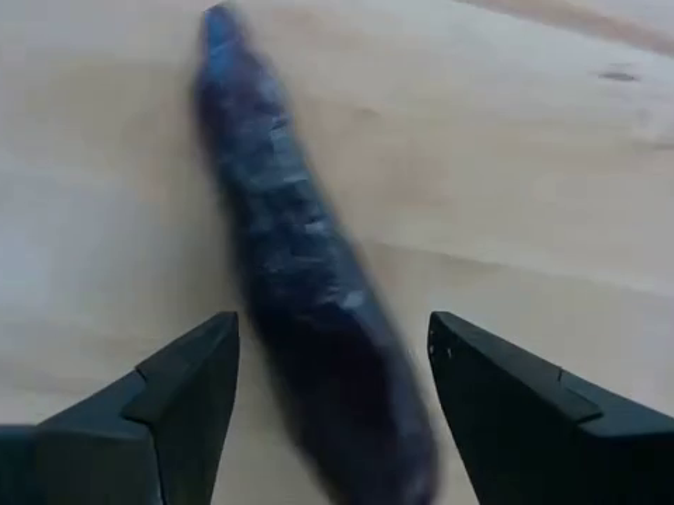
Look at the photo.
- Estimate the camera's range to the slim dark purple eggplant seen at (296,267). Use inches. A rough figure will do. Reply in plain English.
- About 5 inches from the camera.
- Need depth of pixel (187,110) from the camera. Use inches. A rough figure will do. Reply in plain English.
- Pixel (187,110) sits about 6 inches away.
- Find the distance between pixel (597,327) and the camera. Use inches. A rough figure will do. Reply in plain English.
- About 7 inches from the camera.
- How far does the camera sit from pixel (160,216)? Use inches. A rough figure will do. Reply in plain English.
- It's 6 inches away.
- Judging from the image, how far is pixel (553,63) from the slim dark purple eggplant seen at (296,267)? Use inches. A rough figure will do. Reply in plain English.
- Estimated: 5 inches.
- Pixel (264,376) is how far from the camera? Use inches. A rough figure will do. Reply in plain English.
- Somewhere near 6 inches.
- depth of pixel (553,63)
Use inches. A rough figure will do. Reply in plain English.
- It's 7 inches away.
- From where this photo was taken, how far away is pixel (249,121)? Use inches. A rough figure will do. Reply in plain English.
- 5 inches.
